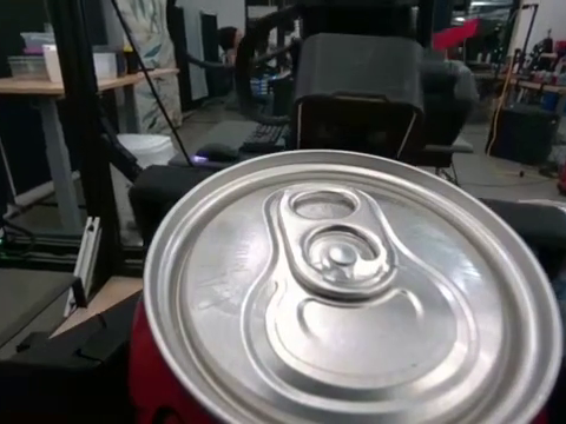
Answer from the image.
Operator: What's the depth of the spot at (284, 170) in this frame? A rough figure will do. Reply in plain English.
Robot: The depth is 8 centimetres.
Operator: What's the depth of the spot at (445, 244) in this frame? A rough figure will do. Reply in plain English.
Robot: The depth is 7 centimetres.
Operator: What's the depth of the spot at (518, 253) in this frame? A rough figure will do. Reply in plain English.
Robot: The depth is 6 centimetres.
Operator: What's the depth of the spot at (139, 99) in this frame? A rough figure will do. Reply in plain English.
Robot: The depth is 313 centimetres.
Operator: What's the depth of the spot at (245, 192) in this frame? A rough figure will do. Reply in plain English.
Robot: The depth is 7 centimetres.
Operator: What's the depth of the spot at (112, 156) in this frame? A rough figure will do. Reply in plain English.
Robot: The depth is 54 centimetres.
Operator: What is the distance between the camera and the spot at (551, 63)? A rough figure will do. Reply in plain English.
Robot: I'd estimate 402 centimetres.
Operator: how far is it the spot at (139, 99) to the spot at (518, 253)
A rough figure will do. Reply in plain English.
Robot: Best guess: 344 centimetres.
